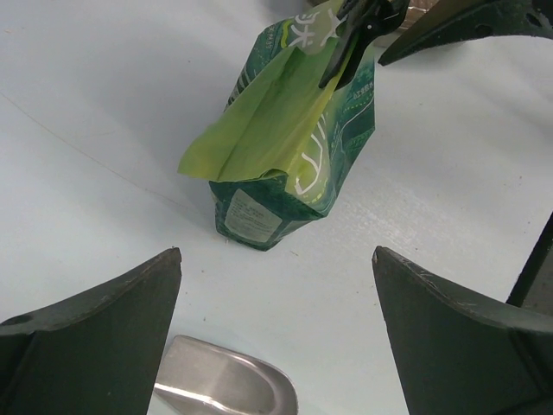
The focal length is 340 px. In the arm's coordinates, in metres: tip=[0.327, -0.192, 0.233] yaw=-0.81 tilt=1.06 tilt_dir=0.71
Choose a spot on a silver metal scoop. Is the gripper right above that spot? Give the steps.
Silver metal scoop: pixel (204, 378)
Spot straight below the gripper: (259, 262)
Gap right in the picture ≈ -0.056 m
Gap up in the picture ≈ -0.115 m
Picture right, in the arm's axes = (cos(yaw), sin(yaw)) = (cos(-0.81), sin(-0.81)) = (0.689, -0.724)
Picture up, in the arm's axes = (-sin(yaw), cos(yaw)) = (0.724, 0.689)
Move = gap right · picture right + gap up · picture up = -0.056 · (0.689, -0.724) + (-0.115) · (0.724, 0.689) = (-0.122, -0.039) m
New position = tip + move = (0.327, -0.192) + (-0.122, -0.039) = (0.205, -0.231) m
Distance to move = √((-0.122)² + (-0.039)²) = 0.128 m
Lined up (within 0.02 m)? 0.128 ≥ 0.02, so no
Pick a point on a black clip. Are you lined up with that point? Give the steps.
Black clip: pixel (371, 19)
Spot straight below the gripper: (259, 262)
Gap right in the picture ≈ 0.059 m
Gap up in the picture ≈ 0.134 m
Picture right, in the arm's axes = (cos(yaw), sin(yaw)) = (cos(-0.81), sin(-0.81)) = (0.689, -0.724)
Picture up, in the arm's axes = (-sin(yaw), cos(yaw)) = (0.724, 0.689)
Move = gap right · picture right + gap up · picture up = 0.059 · (0.689, -0.724) + 0.134 · (0.724, 0.689) = (0.138, 0.050) m
New position = tip + move = (0.327, -0.192) + (0.138, 0.050) = (0.465, -0.142) m
Distance to move = √(0.138² + 0.050²) = 0.147 m
Lined up (within 0.02 m)? 0.147 ≥ 0.02, so no
